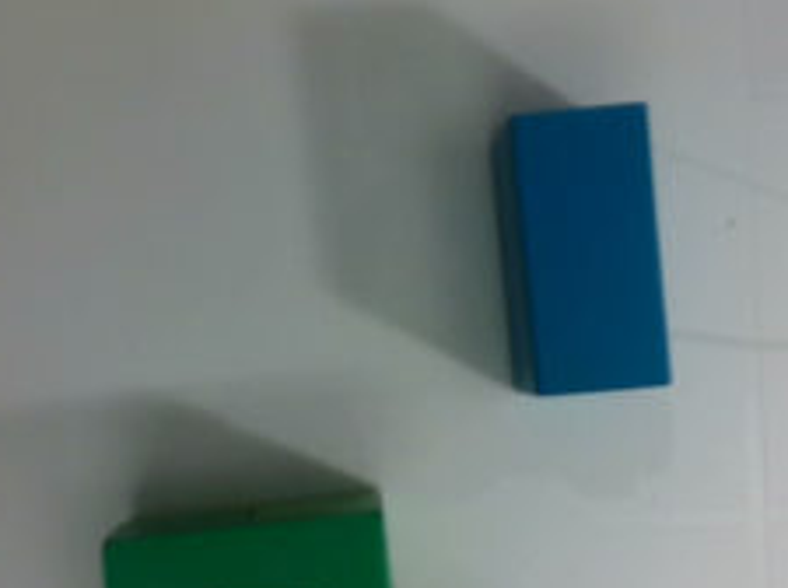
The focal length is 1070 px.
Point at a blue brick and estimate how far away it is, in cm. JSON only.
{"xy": [590, 250], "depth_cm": 22.5}
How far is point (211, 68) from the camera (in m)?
0.250
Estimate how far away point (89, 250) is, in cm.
25.2
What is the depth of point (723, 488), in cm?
25.3
